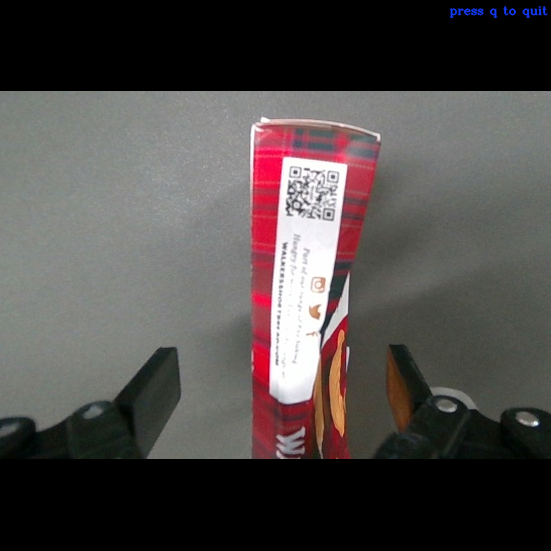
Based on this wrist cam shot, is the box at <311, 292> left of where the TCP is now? no
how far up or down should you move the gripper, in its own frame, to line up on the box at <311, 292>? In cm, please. up 4.0
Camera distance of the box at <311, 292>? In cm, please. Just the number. 11.6
